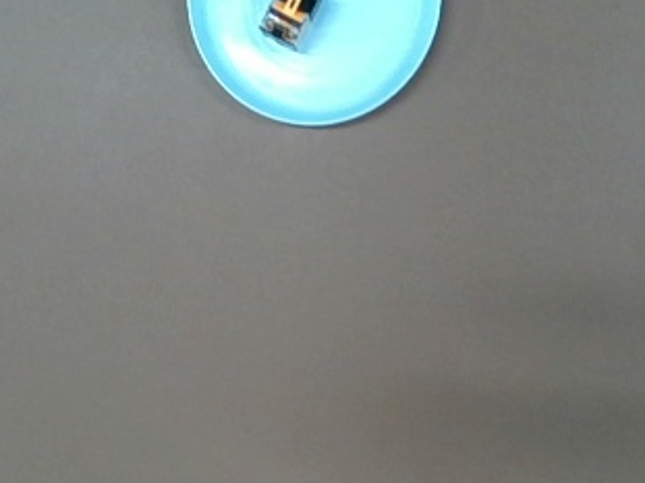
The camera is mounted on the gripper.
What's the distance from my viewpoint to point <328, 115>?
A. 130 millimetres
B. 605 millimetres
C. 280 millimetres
B
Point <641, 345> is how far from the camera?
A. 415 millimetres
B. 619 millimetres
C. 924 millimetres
B
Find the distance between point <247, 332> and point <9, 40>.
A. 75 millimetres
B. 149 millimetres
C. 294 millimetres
C
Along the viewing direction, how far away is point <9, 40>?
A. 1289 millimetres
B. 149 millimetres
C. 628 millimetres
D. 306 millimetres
C
